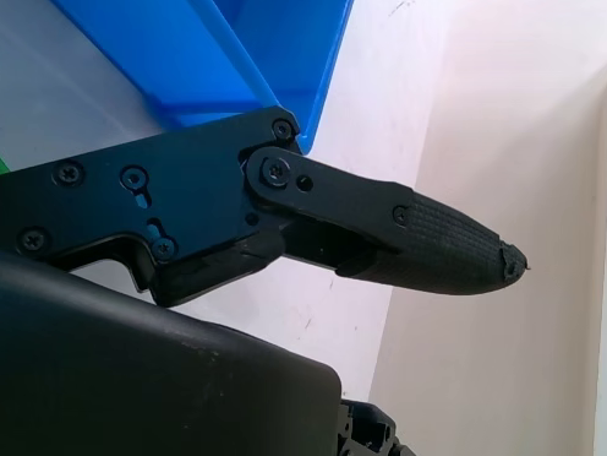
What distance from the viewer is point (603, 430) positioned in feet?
1.399

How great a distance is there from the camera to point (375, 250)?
9.2 cm

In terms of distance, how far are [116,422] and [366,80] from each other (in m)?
0.458

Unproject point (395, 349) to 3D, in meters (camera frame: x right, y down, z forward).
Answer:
(0.113, 0.149, 0.583)

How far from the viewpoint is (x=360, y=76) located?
46.3 cm

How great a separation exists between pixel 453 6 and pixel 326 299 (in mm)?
534

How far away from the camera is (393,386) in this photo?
1.863ft

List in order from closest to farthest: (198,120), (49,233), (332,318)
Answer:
1. (49,233)
2. (198,120)
3. (332,318)

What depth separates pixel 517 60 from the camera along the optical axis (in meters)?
0.718

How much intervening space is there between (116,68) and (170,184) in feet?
0.545

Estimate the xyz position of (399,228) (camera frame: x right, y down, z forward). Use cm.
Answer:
(1.8, 0.0, 9.1)

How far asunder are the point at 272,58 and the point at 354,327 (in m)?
0.316

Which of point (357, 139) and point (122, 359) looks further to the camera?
point (357, 139)

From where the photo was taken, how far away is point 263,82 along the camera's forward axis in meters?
0.200

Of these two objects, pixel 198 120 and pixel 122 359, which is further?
pixel 198 120

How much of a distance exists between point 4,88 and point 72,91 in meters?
0.028

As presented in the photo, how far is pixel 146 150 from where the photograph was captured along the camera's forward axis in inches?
3.16

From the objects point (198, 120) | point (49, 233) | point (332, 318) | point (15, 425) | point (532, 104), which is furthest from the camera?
point (532, 104)

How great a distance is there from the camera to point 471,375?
0.556 m

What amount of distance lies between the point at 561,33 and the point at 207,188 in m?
0.805

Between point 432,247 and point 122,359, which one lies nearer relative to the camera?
point 122,359

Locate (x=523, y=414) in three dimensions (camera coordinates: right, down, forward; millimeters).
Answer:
(248, 210, 528)

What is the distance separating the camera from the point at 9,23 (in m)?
0.178
